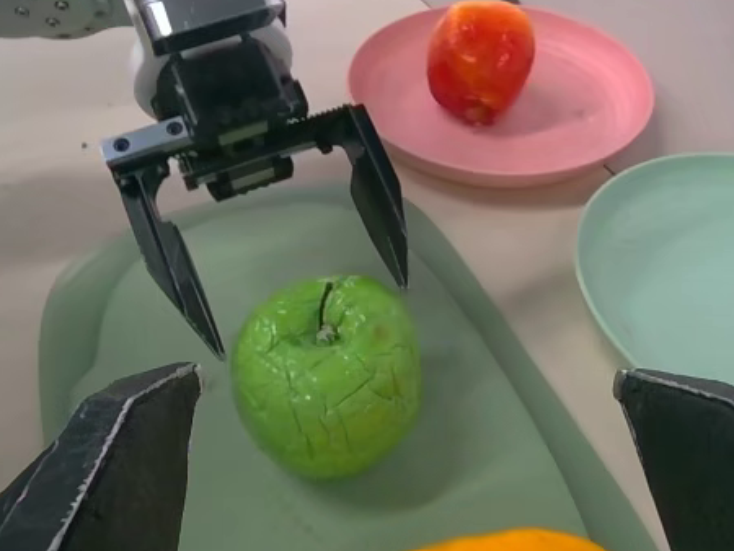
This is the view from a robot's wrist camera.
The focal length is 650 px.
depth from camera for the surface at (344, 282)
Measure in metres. The camera is 0.239 m from the surface at (344, 282).
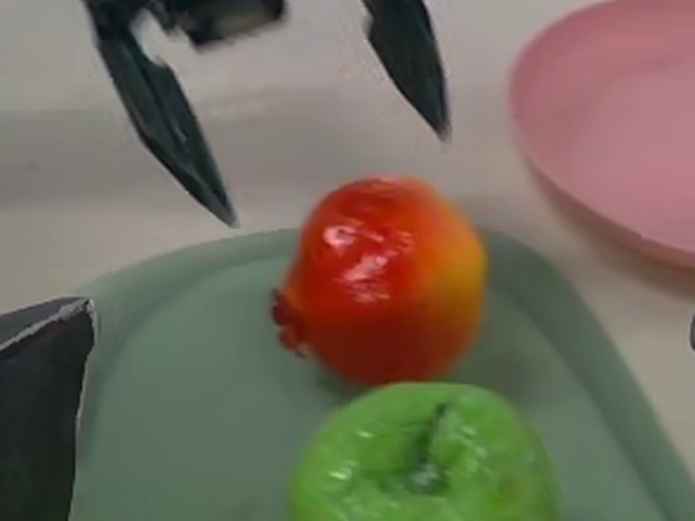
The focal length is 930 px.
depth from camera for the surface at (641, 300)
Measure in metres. The camera is 0.352 m from the surface at (641, 300).
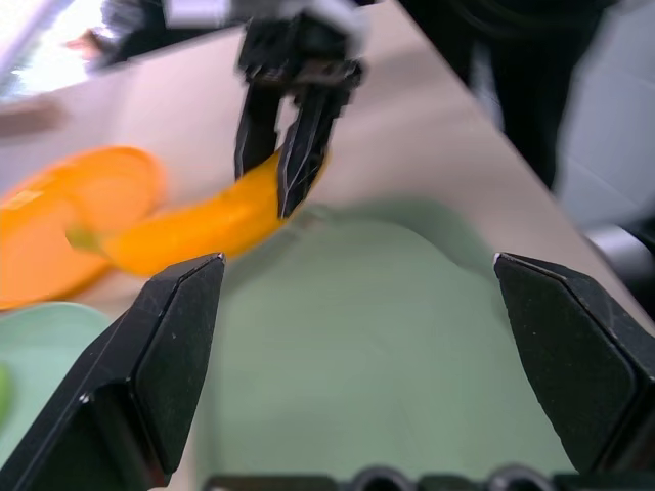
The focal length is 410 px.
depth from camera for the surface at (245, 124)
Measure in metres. The camera is 0.241 m from the surface at (245, 124).
